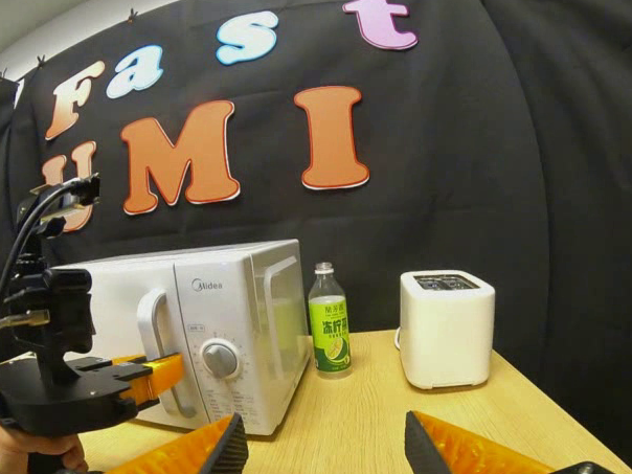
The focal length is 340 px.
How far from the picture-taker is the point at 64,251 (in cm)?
86.2

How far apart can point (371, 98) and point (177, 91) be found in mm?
528

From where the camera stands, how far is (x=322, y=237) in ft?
2.526

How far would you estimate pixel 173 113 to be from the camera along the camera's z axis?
79.6cm

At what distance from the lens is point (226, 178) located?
78.5cm

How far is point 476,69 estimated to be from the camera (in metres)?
0.717

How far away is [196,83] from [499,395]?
1.029m

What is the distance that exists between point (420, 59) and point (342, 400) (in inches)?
35.22

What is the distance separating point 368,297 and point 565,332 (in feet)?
1.781

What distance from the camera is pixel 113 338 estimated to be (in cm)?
34.3

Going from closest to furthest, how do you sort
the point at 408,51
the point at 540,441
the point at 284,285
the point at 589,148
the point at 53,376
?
the point at 53,376 → the point at 540,441 → the point at 284,285 → the point at 589,148 → the point at 408,51

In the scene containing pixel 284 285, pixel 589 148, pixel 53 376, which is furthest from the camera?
pixel 589 148

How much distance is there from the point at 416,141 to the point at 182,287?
2.119 ft

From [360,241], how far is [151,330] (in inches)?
21.53

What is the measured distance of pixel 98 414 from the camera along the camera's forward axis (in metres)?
0.175

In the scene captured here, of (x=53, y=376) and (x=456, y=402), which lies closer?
(x=53, y=376)

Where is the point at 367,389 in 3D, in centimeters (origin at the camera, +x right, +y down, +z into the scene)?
(7.8, 25.8, 44.6)

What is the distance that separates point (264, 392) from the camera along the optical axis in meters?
0.323

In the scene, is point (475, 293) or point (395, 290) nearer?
point (475, 293)

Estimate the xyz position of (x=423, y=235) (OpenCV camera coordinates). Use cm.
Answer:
(24.9, -0.6, 74.6)

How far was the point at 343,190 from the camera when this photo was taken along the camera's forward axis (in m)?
0.762

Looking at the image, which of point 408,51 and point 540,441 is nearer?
point 540,441

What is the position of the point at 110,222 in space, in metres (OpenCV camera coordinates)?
(-0.592, -0.063, 0.830)
